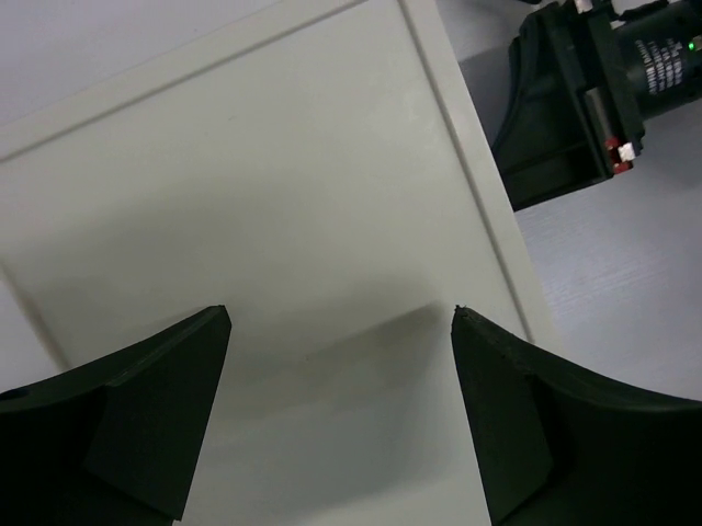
If I'm looking through this camera, how far away is point (451, 323)? Tell me briefly.
Roughly 15.4 cm from the viewpoint.
At what distance from the camera does point (532, 195) appear? Tell me briefly.
Looks like 25.9 cm.
How far is point (663, 263) from point (423, 359)? Tell me briefly.
approx 27.7 cm
For this image, determine the depth of point (663, 263). Tell me briefly.
About 33.0 cm.
Point (423, 359) and point (631, 304): which is further from the camera? Tell me briefly.
Point (631, 304), by depth.
In the actual world, point (348, 327) is how far from point (505, 68)? Tell me briefly.
Best guess: 24.0 cm.
Which one is farther, camera-wise: point (348, 327) or point (505, 68)? Tell me briefly.
Point (505, 68) is deeper.
How far off is point (532, 195) from point (631, 304)? Tell me briefly.
Roughly 15.1 cm in a straight line.
